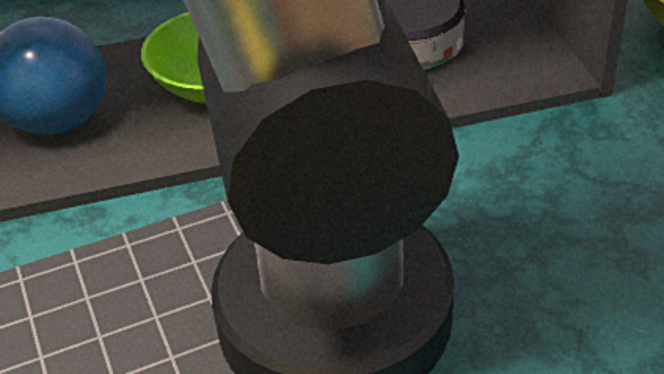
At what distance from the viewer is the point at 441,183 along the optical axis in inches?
15.96

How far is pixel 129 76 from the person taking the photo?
0.692 meters

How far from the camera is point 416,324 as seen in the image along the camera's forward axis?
18.70 inches

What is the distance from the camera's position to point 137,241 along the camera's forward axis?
0.580 m

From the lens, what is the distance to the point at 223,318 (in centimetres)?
48.7

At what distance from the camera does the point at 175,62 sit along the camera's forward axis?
683 millimetres

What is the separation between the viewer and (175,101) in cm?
66.7

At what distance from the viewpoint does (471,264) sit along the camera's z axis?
1.807ft
